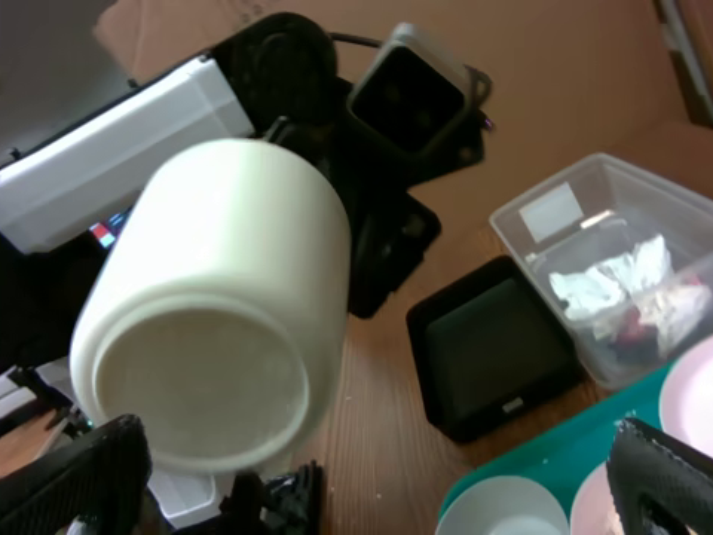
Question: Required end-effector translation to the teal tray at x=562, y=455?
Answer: Move 7.0 inches right, 11.4 inches down and 10.9 inches forward.

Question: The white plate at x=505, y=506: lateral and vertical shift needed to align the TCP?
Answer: Move 4.5 inches right and 12.0 inches down to align with the white plate at x=505, y=506.

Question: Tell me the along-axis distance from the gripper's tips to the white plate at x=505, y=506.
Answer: Looks like 9.2 inches.

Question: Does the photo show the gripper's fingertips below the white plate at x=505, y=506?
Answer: No.

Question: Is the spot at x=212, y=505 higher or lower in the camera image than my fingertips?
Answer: In the camera image, the spot at x=212, y=505 appears lower than the fingertips.

